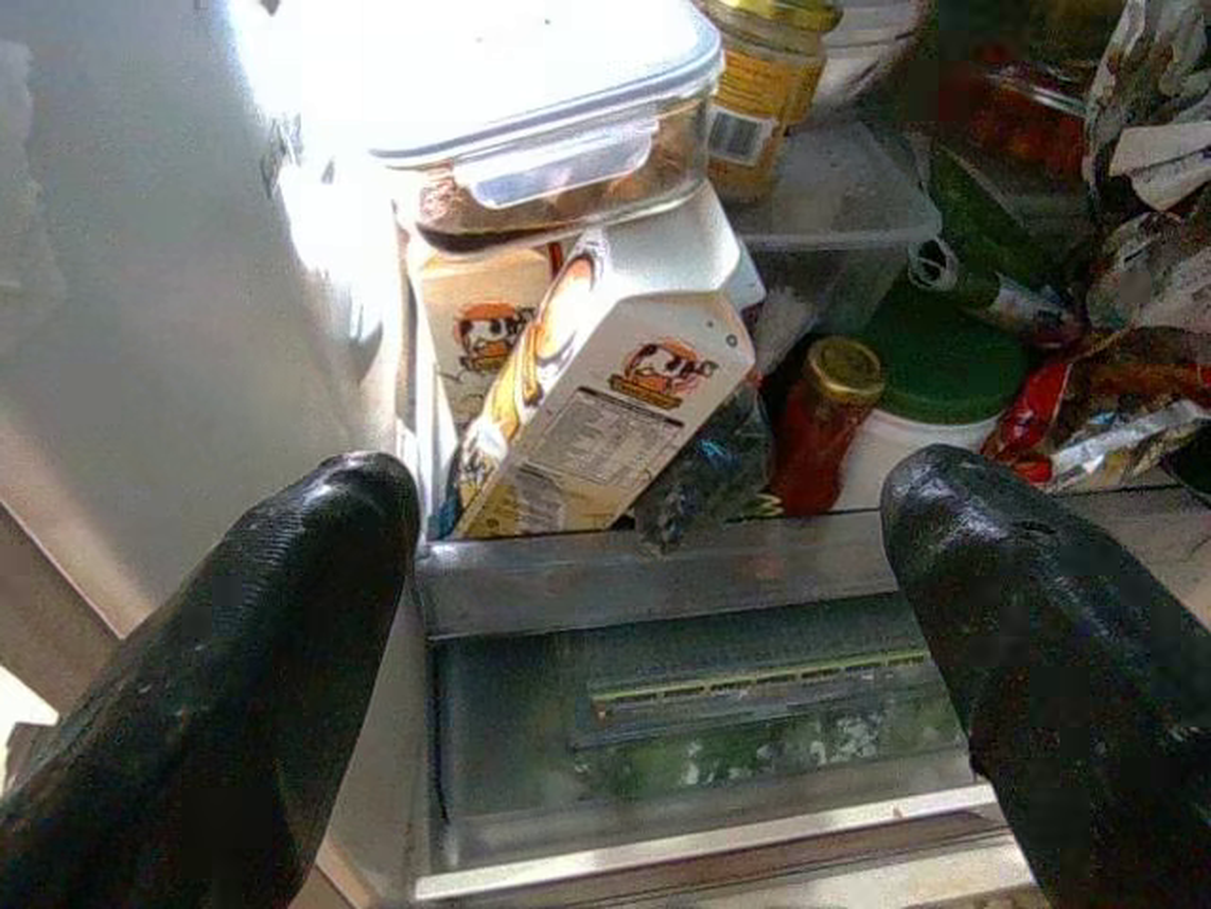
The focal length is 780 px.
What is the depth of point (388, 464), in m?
0.10
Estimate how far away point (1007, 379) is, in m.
0.38
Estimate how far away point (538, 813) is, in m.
0.41
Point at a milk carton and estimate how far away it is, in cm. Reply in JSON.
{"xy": [595, 389], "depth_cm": 31.4}
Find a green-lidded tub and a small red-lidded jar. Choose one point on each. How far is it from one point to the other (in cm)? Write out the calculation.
Green-lidded tub: pixel (967, 370), depth ≈ 38.0 cm
Small red-lidded jar: pixel (825, 415), depth ≈ 36.4 cm
Difference across the image ≈ 7.9 cm
Depth difference = 38.0 - 36.4 = 1.6 cm
Distance = sqrt(difference across the image^2 + depth difference^2) = sqrt(7.9^2 + 1.6^2) = 8.1 cm
